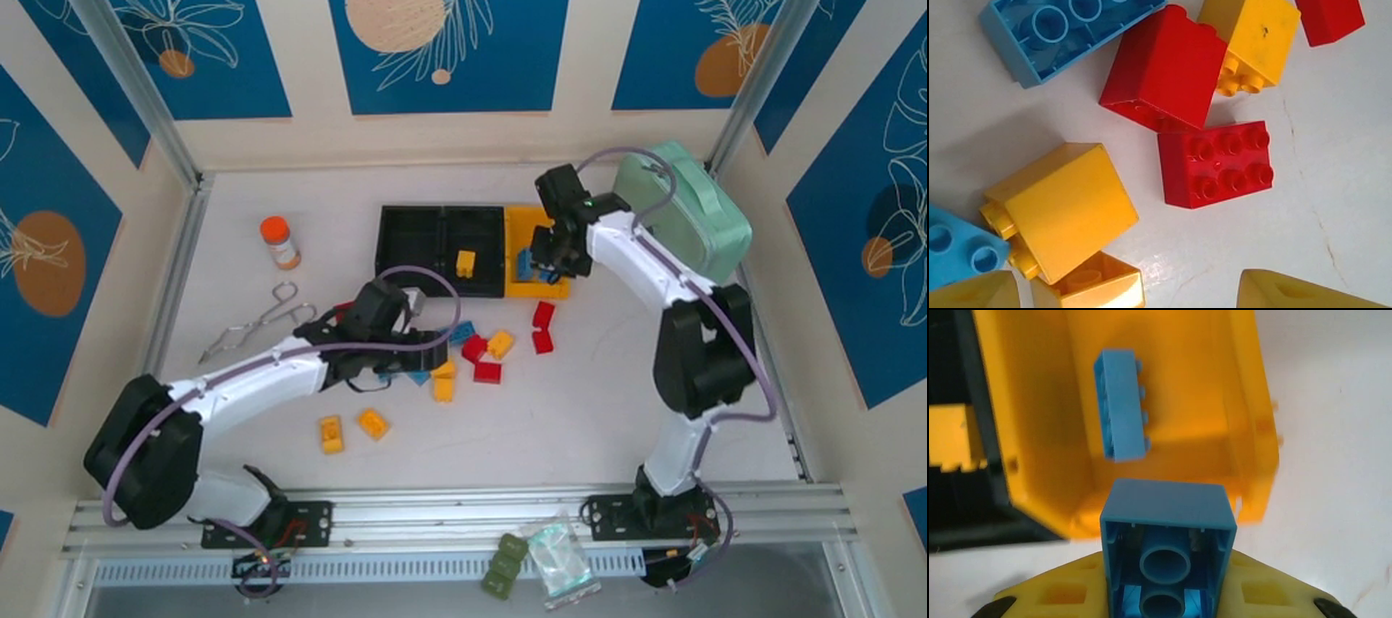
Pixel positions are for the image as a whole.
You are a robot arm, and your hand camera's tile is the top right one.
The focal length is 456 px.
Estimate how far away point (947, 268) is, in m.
0.140
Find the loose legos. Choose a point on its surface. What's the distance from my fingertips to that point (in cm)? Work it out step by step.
Where the fingertips would meet: at (1128, 294), depth ~ 9.4 cm
Loose legos: at (1160, 68), depth ~ 16.7 cm
Ahead = object depth - fingertip depth = 16.7 - 9.4 = 7.3 cm
Right of the fingertips ~ 1.3 cm
Down from the fingertips ~ -5.6 cm
Distance = sqrt(ahead**2 + right**2 + down**2) = sqrt(7.3**2 + 1.3**2 + (-5.6)**2) = 9.3 cm
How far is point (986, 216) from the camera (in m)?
0.152
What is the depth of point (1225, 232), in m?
0.220
